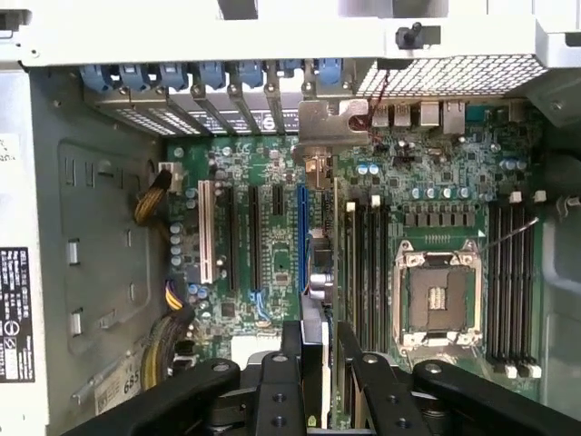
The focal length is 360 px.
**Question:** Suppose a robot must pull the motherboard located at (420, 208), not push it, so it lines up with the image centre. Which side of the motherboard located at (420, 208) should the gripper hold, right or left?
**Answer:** left

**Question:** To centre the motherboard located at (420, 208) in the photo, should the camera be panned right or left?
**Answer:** right

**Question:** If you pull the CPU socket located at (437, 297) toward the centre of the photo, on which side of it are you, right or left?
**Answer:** left

